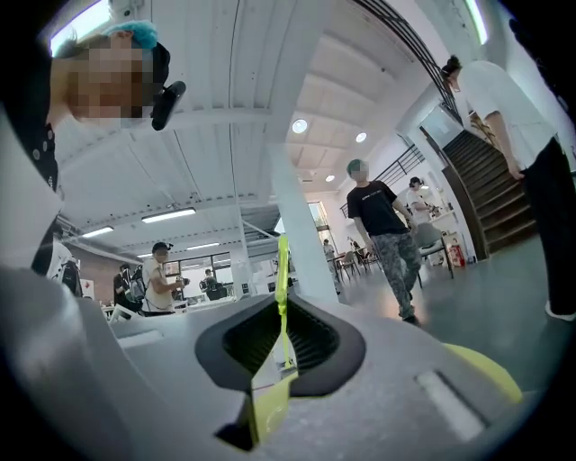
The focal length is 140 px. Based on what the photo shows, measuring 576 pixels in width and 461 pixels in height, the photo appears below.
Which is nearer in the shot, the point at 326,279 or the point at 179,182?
the point at 326,279

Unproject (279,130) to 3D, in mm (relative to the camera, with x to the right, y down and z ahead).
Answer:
(-71, -1210, 1474)

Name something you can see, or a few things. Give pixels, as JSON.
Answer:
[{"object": "thin yellow star stick", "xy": [283, 269]}]

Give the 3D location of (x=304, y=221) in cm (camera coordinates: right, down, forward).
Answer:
(18.6, -6.3, 129.2)

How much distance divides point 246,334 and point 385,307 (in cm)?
221.0

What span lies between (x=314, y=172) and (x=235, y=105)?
641.1cm

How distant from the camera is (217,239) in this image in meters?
4.372

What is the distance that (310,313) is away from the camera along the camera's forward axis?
0.078 m

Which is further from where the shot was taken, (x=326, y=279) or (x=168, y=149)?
(x=168, y=149)

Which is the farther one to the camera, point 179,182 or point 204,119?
point 179,182

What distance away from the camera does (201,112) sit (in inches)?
43.42

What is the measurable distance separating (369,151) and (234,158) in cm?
660.0

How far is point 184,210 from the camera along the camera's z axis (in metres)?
2.252

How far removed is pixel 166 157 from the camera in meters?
1.476

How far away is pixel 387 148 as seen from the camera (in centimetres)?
470.2

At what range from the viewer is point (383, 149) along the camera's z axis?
4899 millimetres

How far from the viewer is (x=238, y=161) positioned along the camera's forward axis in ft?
6.807

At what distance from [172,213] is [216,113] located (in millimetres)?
2003
